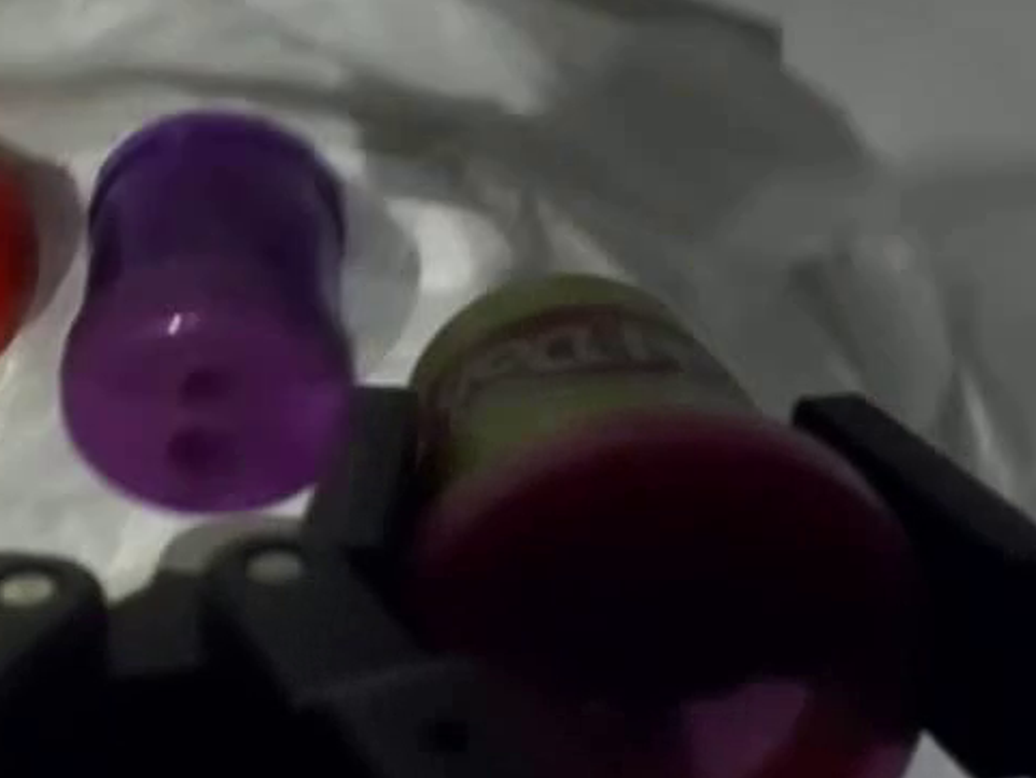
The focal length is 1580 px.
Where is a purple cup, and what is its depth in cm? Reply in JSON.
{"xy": [203, 378], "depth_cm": 23.3}
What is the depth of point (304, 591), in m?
0.121
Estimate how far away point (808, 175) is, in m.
0.276
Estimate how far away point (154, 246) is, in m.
0.241
